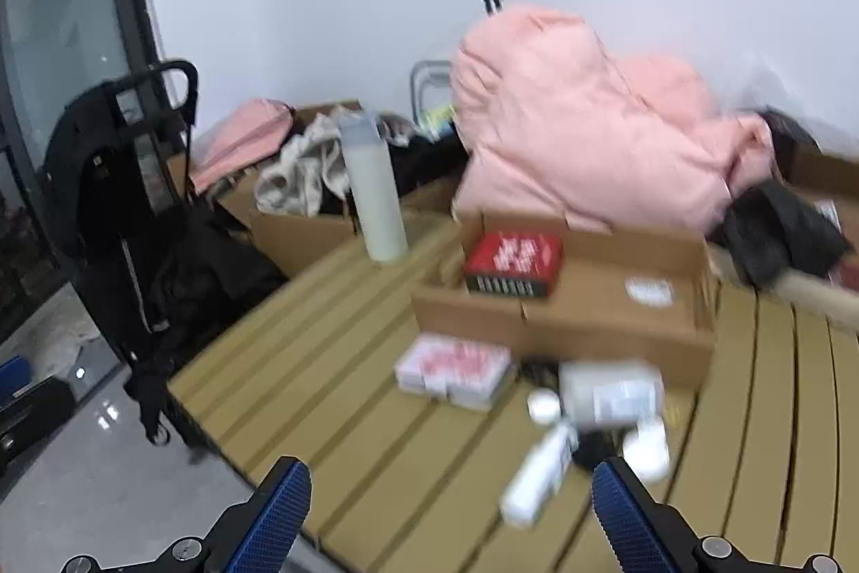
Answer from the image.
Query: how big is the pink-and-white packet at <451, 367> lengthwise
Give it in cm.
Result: 11.1
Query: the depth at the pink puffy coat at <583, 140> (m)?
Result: 0.500
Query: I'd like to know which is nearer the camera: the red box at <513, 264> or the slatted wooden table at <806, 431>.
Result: slatted wooden table
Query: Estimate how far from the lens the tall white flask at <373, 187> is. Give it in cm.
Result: 55.3
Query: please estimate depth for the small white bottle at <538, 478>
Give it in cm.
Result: 31.0
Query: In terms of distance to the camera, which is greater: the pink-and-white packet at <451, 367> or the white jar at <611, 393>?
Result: pink-and-white packet
